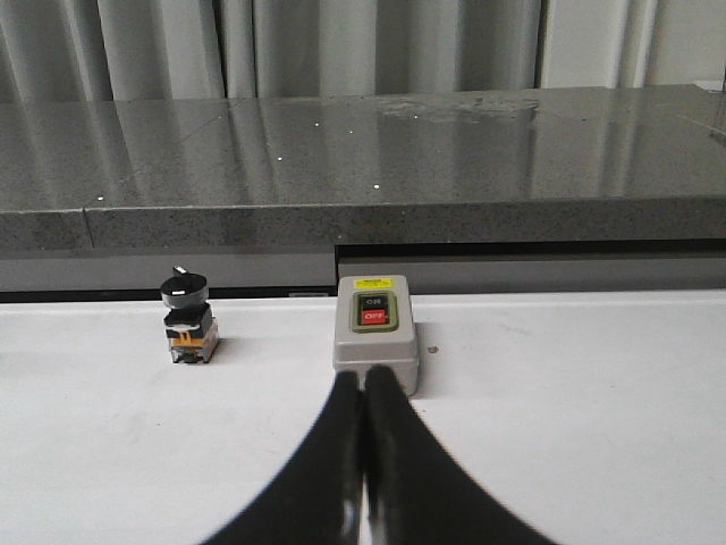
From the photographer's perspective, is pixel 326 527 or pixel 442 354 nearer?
pixel 326 527

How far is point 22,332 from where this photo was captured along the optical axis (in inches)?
19.72

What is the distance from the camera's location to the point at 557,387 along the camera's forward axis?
1.327 ft

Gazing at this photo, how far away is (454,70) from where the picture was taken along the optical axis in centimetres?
105.1

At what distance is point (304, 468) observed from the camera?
77 mm

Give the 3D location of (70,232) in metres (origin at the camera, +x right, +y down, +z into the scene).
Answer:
(-0.261, -0.024, 0.509)

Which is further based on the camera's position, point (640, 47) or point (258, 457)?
point (640, 47)

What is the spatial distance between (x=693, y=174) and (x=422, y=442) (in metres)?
0.554

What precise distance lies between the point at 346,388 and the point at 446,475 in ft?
0.101

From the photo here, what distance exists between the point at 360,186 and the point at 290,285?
0.117 metres

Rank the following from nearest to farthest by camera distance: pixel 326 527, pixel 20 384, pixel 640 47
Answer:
pixel 326 527 < pixel 20 384 < pixel 640 47

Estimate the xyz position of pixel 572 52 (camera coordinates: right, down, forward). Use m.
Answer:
(0.385, -0.373, 1.019)

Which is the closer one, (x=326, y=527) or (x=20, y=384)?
(x=326, y=527)

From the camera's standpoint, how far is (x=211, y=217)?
0.499 metres

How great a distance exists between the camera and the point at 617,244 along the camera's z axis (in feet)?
1.683

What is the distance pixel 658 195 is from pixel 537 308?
0.456 ft

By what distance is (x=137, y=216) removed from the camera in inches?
19.71

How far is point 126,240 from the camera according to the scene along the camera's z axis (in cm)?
51.1

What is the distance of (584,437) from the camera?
1.178 ft

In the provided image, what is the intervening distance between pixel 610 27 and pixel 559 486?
0.921 meters

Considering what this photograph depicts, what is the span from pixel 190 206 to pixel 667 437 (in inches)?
16.04

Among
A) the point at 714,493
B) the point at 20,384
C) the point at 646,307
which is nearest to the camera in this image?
the point at 714,493

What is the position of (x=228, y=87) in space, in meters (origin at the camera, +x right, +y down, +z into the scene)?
(-0.248, -0.324, 1.064)
